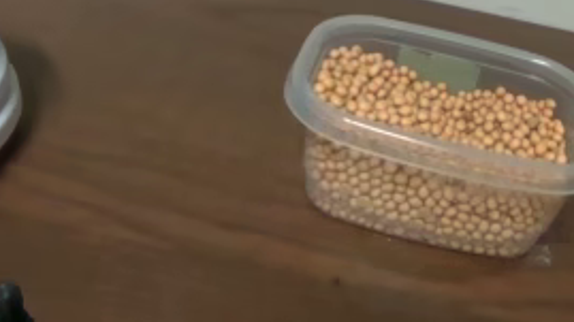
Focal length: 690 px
Input: How far away does pixel (231, 15) sit from the point where this was shot? Report lengths in m.
Output: ~0.527 m
Input: How far away does pixel (114, 109) sit from the point where this was shot? Report lengths in m.
Output: ~0.416 m
Input: How far away does pixel (395, 148) sit from the point where this was shot? Report lengths in m.
Output: ~0.304 m
Input: How far away does pixel (389, 161) sit from the point where this was shot? Report lengths in m.
Output: ~0.317 m
Input: How far away does pixel (331, 186) sit from the point where this was shot? Report lengths in m.
Output: ~0.348 m
